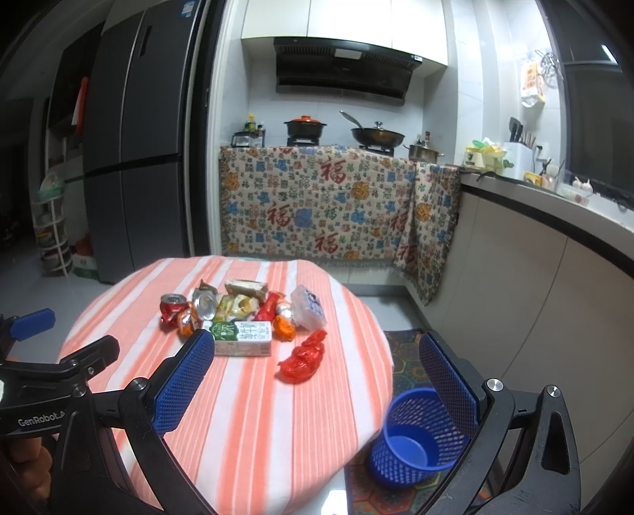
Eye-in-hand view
**Now determine: point 277,156 or point 368,411, which is farther from the camera?**
Point 277,156.

**Where along the depth axis is point 370,459, counting from the camera, in m?**
0.447m.

**Is point 316,78 nearer the camera than point 136,317 is? Reply YES or NO.**
NO.

**Any idea how far point 274,446 is from point 370,459, in m?**
0.430m.

**Checking: how far is point 274,446 from my camera right now, in m?**
0.204m.

**Please give distance of point 368,411 from point 316,78. In m, please.**
1.548m.

**What's the spatial distance between point 136,317 and point 277,156, in m?**
0.827m.

